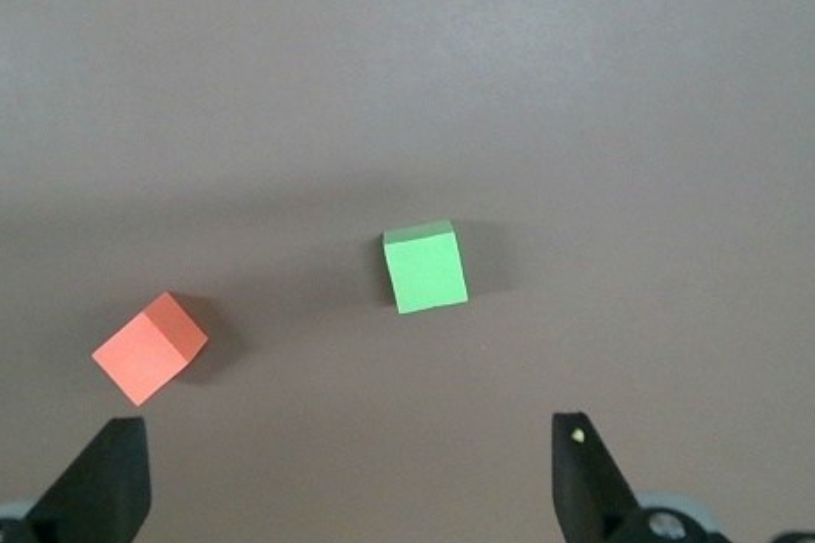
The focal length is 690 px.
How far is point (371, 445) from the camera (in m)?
0.646
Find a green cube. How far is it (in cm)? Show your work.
Pixel: (426, 267)
Opposite edges: (389, 274), (461, 260)
Size in pixels = √((461 - 389)² + (274 - 260)²) = 73 px
Real size ≈ 6.0 cm
Depth = focal length · real size / size in pixels = 690 · 6.0 / 73 = 56.7 cm
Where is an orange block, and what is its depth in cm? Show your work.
Pixel: (150, 348)
Opposite edges: (130, 322), (176, 377)
Size in pixels = √((176 - 130)² + (377 - 322)²) = 72 px
Real size ≈ 6.0 cm
Depth = focal length · real size / size in pixels = 690 · 6.0 / 72 = 57.5 cm
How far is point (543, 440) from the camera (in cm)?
64.2
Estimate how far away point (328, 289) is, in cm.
62.9
